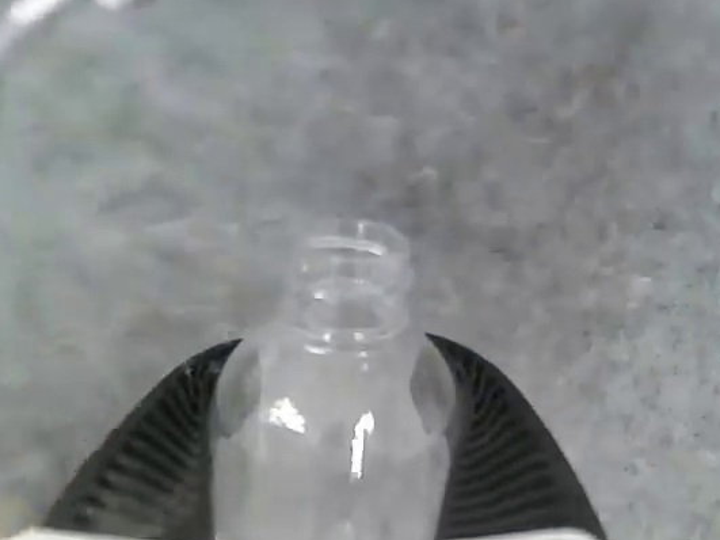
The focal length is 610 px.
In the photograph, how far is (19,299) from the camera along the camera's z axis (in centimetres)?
18.4

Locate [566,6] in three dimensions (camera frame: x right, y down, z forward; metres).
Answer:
(0.064, -0.082, 0.187)

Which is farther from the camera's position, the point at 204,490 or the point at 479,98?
the point at 479,98

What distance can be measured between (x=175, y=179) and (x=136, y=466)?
0.360ft

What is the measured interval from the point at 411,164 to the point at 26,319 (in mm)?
126

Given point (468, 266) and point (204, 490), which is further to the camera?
point (468, 266)

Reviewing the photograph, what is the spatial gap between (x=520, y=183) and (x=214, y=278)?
103mm

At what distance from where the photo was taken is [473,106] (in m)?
0.19

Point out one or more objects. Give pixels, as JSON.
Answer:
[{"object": "open-necked clear bottle", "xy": [338, 405]}]

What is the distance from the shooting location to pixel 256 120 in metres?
0.18

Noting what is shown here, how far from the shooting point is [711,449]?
0.24m

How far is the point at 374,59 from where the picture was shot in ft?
0.60

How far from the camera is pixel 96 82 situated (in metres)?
0.17

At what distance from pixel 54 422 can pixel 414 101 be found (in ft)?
0.49

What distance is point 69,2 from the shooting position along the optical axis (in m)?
0.17

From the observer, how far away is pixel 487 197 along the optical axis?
198mm

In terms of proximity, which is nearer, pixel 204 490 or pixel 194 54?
pixel 204 490

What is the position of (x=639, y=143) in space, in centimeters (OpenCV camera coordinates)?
(9.3, -4.2, 20.1)
